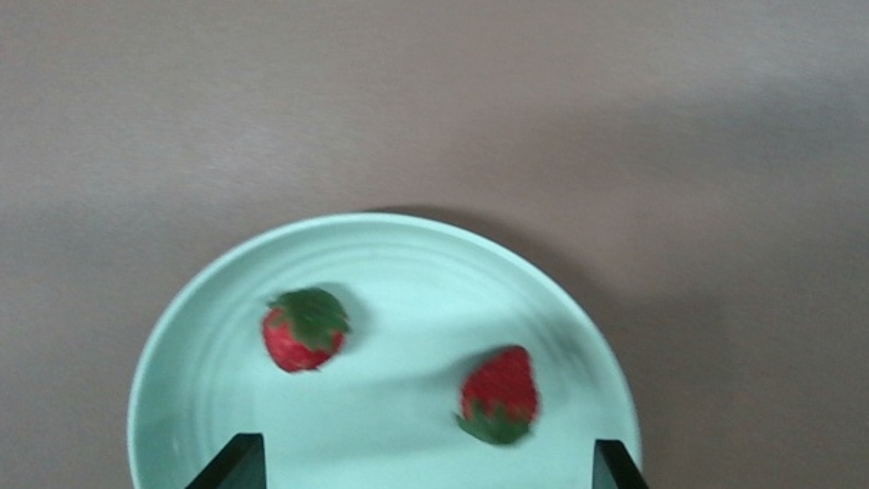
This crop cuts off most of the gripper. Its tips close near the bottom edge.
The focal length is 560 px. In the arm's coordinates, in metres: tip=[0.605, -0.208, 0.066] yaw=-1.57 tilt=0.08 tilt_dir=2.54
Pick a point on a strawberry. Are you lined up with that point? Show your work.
Strawberry: pixel (499, 400)
Where the gripper would land: (447, 383)
Offset right in the image: about 0.022 m
Offset up in the image: about 0.005 m (measured parallel to the ground, though from here the point appears below the landing spot)
Image right, in the arm's axes = (cos(yaw), sin(yaw)) = (cos(-1.57), sin(-1.57)) = (0.001, -1.000)
Image up, in the arm's axes = (-sin(yaw), cos(yaw)) = (1.000, 0.001)
Move = offset right * image right + offset up * image up = 0.022 * (0.001, -1.000) + 0.005 * (1.000, 0.001) = (0.005, -0.022) m
Target = tip + move = (0.605, -0.208) + (0.005, -0.022) = (0.610, -0.230) m
Distance to move = sqrt(0.005^2 + (-0.022)^2) = 0.023 m
Lined up (within 0.02 m)? 0.023 >= 0.02, so no
